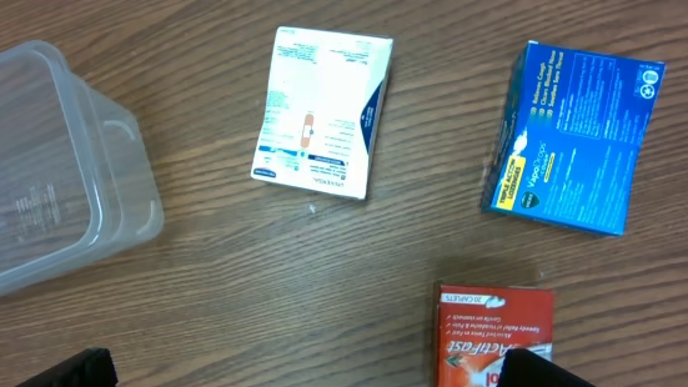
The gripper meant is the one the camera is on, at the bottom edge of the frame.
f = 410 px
[request] fingers -> the white box at pixel <327, 76>: lateral, vertical, depth in cm? Roughly is fine.
[reply] 2 cm right, 5 cm up, 22 cm forward
[request] Which of these is nearer to the robot's fingertips: the container at pixel <34, 199> or the red box at pixel <492, 318>?
[reply] the red box
[request] I need the distance between the fingertips and the blue box at pixel <583, 93>. Report lengths in cm. Roughly is fine.
[reply] 27 cm
